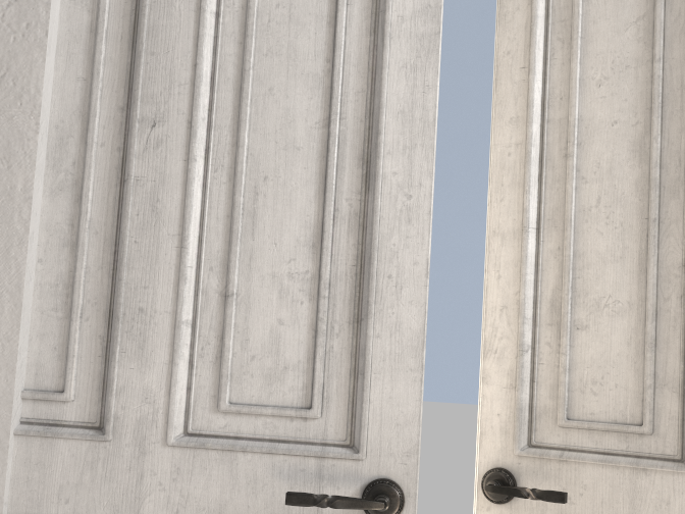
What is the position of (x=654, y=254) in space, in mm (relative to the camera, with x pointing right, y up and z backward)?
(661, 5, -1918)

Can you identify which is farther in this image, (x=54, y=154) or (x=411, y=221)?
(x=54, y=154)

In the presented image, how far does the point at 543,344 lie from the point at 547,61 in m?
0.65

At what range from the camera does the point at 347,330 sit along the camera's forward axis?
173 centimetres

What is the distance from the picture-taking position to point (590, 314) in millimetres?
1976

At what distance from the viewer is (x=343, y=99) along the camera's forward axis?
1787mm

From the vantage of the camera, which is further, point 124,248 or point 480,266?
point 480,266

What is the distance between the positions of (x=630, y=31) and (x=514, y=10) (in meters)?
0.28

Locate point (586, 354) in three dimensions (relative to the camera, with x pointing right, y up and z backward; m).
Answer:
(0.53, -0.21, -1.97)

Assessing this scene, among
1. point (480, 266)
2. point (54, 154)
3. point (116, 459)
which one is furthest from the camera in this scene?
point (480, 266)

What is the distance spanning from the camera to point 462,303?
42603mm

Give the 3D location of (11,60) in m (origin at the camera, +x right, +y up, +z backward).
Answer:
(-0.67, 0.40, -1.83)

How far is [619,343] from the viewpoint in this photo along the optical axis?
194 cm

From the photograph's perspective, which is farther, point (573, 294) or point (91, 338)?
point (573, 294)

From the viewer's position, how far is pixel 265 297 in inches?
69.1

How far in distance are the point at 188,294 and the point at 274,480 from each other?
1.30ft

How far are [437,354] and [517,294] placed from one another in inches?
1621

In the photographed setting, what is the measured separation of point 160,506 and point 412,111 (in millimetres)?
893

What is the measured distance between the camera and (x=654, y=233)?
192cm

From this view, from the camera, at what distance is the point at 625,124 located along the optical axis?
1999 mm

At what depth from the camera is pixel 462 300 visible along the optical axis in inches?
1676

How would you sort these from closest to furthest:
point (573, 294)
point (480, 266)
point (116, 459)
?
point (116, 459)
point (573, 294)
point (480, 266)

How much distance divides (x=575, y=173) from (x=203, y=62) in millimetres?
854
